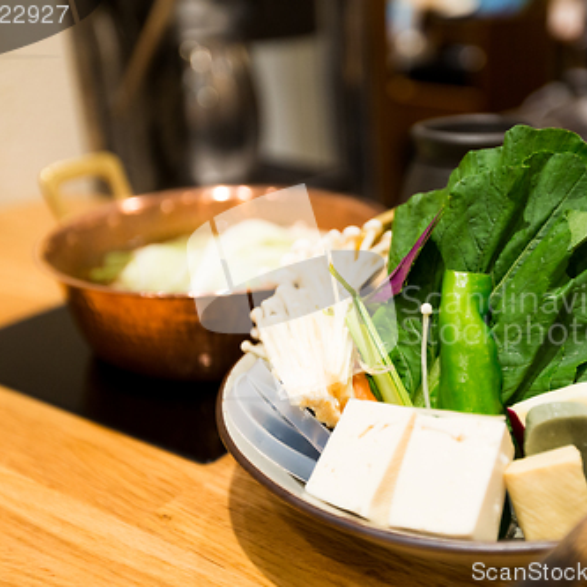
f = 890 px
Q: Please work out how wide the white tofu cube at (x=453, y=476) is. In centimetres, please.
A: 4.4 centimeters
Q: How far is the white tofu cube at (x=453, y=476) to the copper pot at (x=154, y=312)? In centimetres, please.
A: 22.8 centimeters
